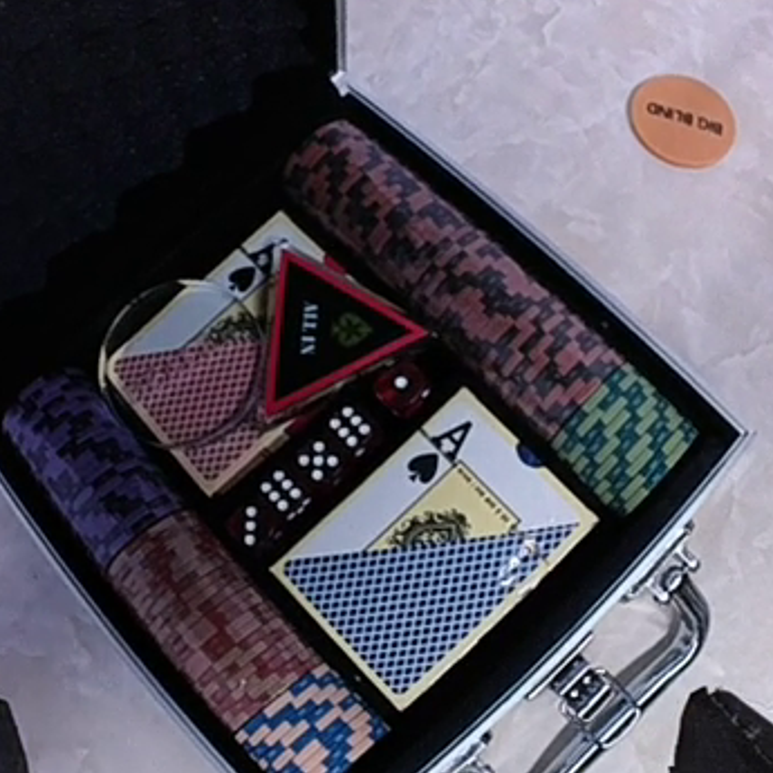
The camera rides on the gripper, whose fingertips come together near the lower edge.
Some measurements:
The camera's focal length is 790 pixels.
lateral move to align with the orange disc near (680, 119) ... Right by 15cm.
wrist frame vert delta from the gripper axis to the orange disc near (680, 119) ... Up by 4cm.
